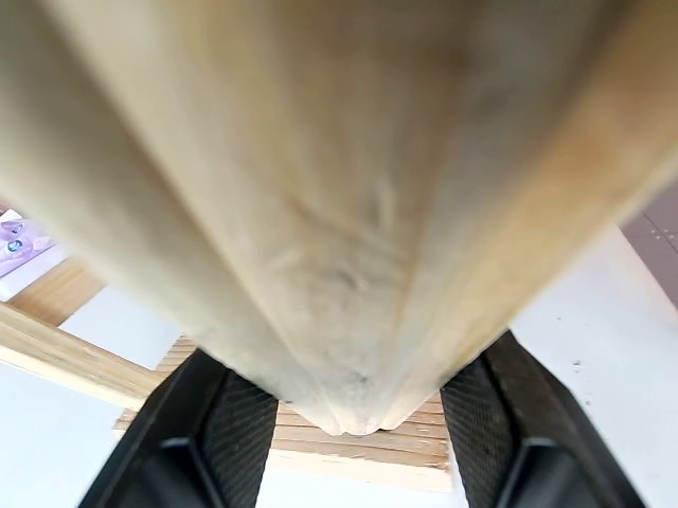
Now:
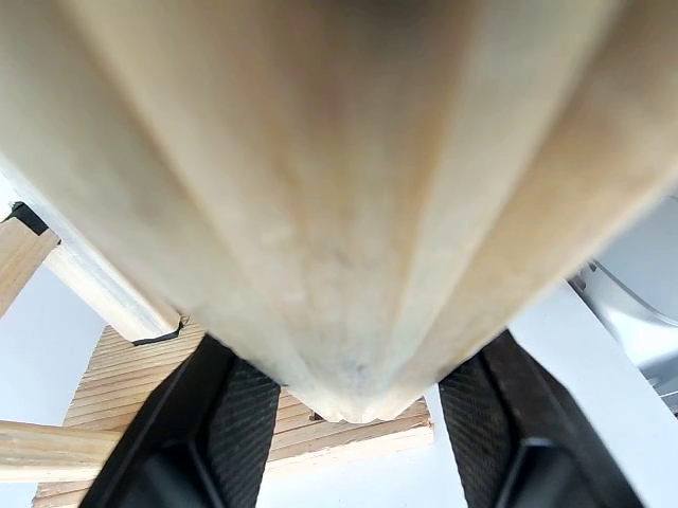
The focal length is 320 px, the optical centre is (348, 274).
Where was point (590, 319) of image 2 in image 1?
out of view
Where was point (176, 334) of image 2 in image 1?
hidden
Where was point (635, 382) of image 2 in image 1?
out of view
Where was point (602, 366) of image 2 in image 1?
out of view
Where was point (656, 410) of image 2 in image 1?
out of view
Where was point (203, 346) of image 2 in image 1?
on the gripper
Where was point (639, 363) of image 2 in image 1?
out of view
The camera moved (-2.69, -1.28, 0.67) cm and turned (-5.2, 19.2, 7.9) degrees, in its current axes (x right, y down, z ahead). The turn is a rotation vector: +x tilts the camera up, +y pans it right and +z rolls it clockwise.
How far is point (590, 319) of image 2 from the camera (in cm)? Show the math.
Same point in image 1: out of view, so can't triangulate
Depth by eye ≈ 24.3 cm
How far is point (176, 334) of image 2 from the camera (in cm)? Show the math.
Same point in image 1: hidden, so can't triangulate
Depth by eye ≈ 24.6 cm
